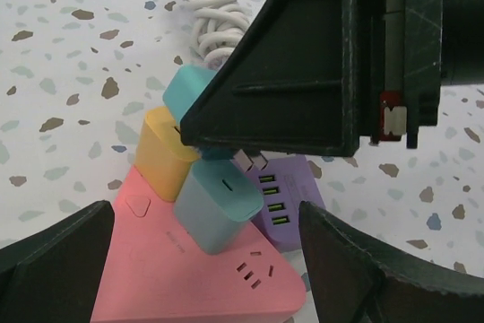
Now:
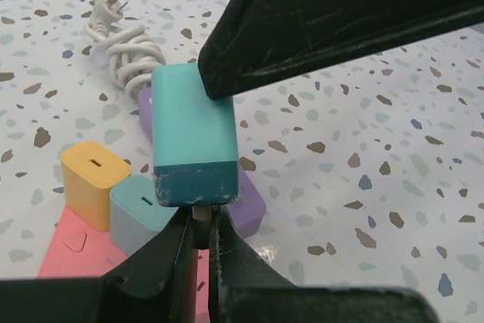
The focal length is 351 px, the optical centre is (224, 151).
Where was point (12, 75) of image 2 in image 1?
[91, 15]
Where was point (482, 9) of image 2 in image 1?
moved
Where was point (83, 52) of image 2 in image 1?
[166, 7]
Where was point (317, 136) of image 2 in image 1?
[392, 158]
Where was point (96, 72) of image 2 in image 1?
[176, 31]
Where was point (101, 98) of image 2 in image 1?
[176, 60]
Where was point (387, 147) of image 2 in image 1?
[466, 189]
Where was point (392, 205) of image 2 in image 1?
[458, 255]
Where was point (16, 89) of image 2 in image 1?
[93, 31]
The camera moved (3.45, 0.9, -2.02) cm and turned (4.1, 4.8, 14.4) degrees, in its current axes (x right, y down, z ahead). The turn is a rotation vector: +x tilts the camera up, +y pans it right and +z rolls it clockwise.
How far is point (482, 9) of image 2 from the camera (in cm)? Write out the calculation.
Match in image 1: it moved, so can't triangulate
Estimated depth ≈ 7.5 cm
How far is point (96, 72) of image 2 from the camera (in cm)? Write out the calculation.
Match in image 1: (176, 31)
Lens distortion: small
Without the rotation = (176, 31) rotated by (-4.1, -4.8, -14.4) degrees = (122, 75)
Disparity in x = 122 − 96 = 26 px
Pixels from centre = 122 − 224 = -102 px
Depth = (focal length × move right − pixels from centre × move ahead) / disparity = (351 × 3.45 − (-102) × (-2.02)) / 26 = (1210.95 − 206.04) / 26 = 1004.91 / 26 = 38.7 cm
